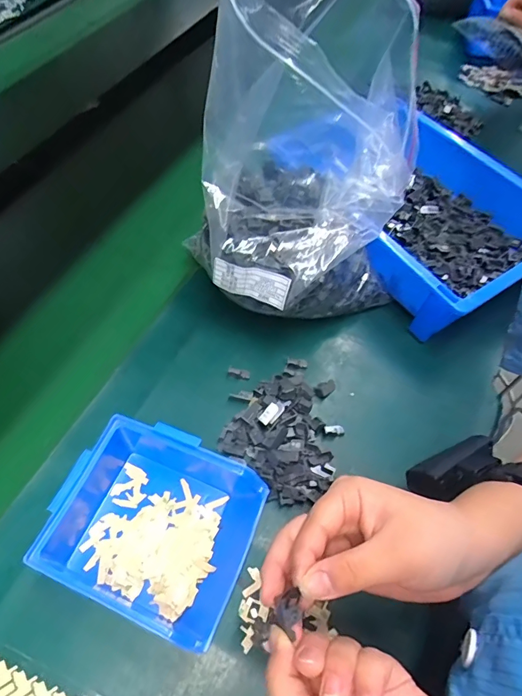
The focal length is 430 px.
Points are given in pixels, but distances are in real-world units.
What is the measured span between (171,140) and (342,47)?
0.560 m

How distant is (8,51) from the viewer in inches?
31.94

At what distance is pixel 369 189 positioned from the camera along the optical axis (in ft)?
1.251

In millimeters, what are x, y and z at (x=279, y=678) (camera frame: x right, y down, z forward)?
(10, 165, 200)

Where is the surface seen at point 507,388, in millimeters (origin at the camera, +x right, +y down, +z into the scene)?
(602, 105, 1082)

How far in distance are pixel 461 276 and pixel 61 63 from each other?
819mm

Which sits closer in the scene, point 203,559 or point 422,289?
point 203,559

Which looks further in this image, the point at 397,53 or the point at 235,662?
the point at 397,53

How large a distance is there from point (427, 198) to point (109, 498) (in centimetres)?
51.4

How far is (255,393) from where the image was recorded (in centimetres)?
41.3

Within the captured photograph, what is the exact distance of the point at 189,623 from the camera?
0.956 ft

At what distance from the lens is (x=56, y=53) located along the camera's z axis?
2.668ft

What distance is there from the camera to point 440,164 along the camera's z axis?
58.2 cm

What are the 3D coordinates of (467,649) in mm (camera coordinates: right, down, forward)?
(113, 166, 228)

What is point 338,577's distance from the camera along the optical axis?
216 millimetres

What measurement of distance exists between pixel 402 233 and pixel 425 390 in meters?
0.199

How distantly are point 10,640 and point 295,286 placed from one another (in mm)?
357

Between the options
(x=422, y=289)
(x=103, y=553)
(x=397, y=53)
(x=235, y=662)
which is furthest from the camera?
(x=422, y=289)

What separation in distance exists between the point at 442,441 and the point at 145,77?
0.776m

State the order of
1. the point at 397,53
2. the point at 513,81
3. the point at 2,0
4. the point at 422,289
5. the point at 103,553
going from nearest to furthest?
the point at 103,553, the point at 397,53, the point at 422,289, the point at 513,81, the point at 2,0

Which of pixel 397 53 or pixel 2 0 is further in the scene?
pixel 2 0

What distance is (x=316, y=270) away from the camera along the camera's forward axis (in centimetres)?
37.8

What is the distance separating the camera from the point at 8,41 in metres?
0.816
